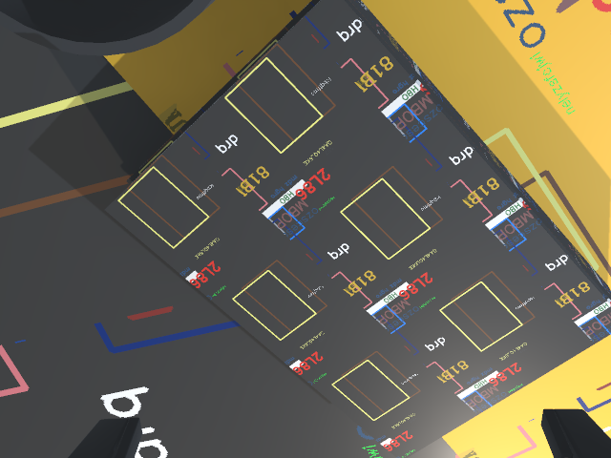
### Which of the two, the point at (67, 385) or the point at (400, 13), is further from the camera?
point at (67, 385)

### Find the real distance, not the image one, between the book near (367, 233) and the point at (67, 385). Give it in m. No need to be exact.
0.19

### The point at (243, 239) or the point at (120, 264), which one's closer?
point at (243, 239)

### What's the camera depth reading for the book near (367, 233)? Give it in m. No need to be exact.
0.26

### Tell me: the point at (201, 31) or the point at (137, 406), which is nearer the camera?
point at (201, 31)

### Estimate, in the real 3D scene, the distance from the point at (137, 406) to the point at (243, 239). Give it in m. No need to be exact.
0.14

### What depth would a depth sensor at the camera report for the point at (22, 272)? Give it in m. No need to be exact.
0.32

